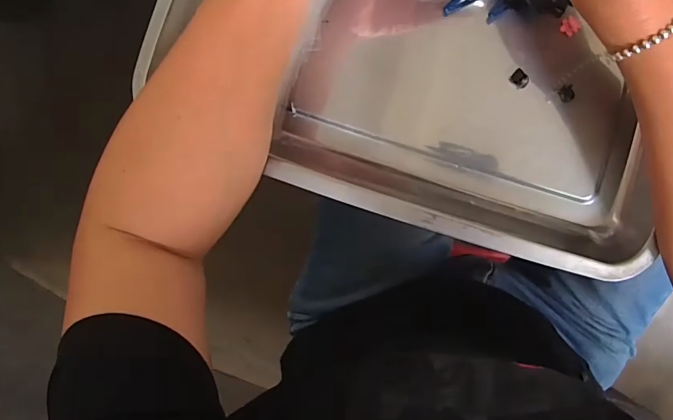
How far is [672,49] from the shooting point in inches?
7.62

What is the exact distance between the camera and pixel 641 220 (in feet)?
0.960

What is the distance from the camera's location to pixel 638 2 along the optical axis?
0.619 ft

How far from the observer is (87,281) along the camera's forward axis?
0.248 meters

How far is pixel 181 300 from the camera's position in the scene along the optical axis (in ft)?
0.872

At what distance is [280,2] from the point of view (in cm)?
24.8

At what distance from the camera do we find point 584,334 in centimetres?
45.3

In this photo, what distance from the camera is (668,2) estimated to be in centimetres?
19.2
